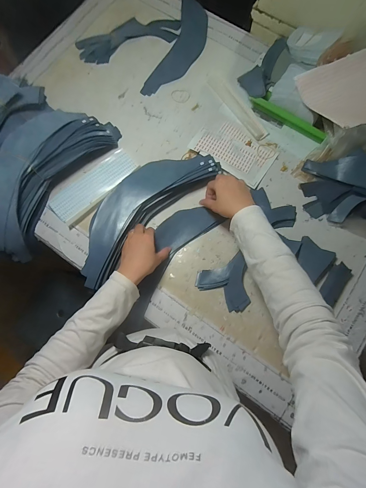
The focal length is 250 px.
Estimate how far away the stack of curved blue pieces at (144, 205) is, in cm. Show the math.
Endpoints: (83, 276), (209, 155)
True size: about 35.6 cm
Size in pixels = sqrt((209 - 83)^2 + (276 - 155)^2) = 175 px
Distance from the camera = focal length * true size / size in pixels = 250 * 35.6 / 175 = 50.9 cm
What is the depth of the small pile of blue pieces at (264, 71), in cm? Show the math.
Endpoints: (240, 86), (286, 40)
True size: about 15.1 cm
Size in pixels = sqrt((286 - 240)^2 + (86 - 40)^2) = 65 px
Distance from the camera = focal length * true size / size in pixels = 250 * 15.1 / 65 = 58.1 cm
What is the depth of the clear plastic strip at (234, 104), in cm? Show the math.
Endpoints: (212, 75), (265, 137)
True size: about 19.4 cm
Size in pixels = sqrt((265 - 212)^2 + (137 - 75)^2) = 82 px
Distance from the camera = focal length * true size / size in pixels = 250 * 19.4 / 82 = 59.1 cm
